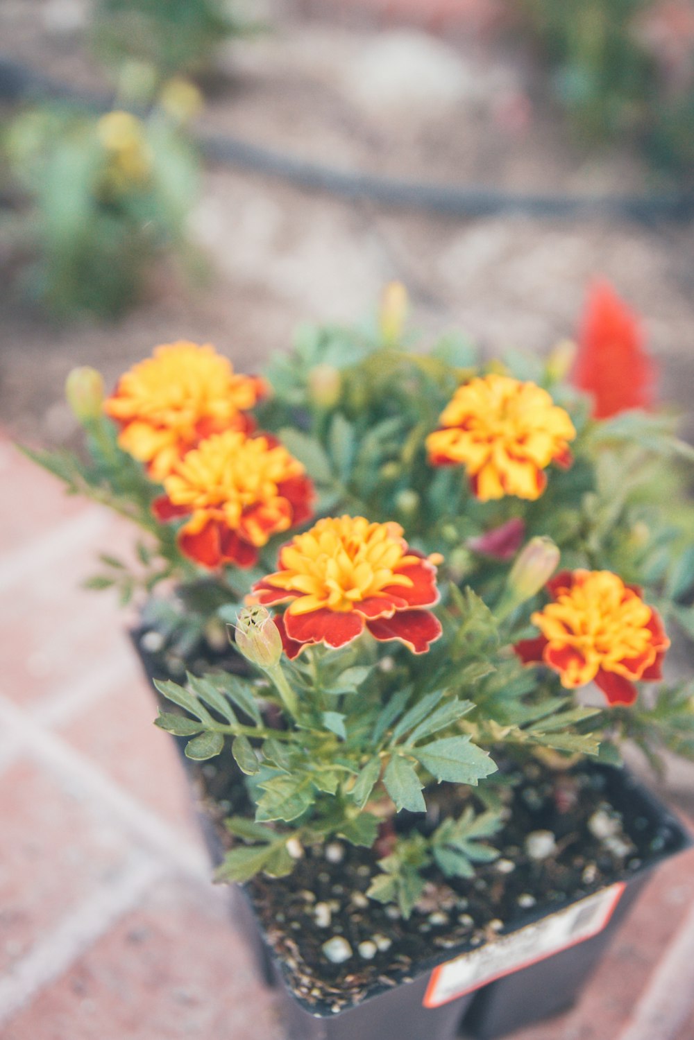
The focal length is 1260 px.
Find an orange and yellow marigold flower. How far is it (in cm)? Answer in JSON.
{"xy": [352, 586], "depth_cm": 30.3}
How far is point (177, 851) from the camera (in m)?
0.443
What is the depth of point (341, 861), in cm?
36.8
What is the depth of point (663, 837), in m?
0.366
